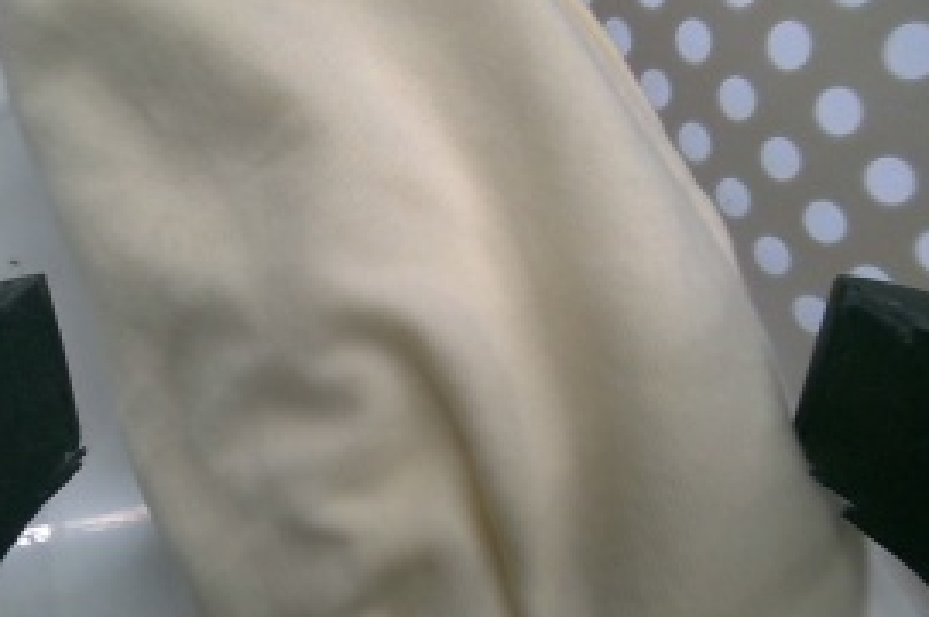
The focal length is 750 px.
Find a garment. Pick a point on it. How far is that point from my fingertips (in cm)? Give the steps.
Where the fingertips would meet: at (413, 338), depth ≈ 10.8 cm
Garment: at (426, 385), depth ≈ 9.1 cm
Forward = object depth − fingertip depth = 9.1 − 10.8 = -1.7 cm
Right of the fingertips ≈ 0.1 cm
Down from the fingertips ≈ 0.6 cm
Total distance = √(forward² + right² + down²) = √((-1.7)² + 0.1² + 0.6²) = 1.8 cm
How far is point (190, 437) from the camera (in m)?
0.11
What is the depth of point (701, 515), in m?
0.08
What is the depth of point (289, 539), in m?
0.10
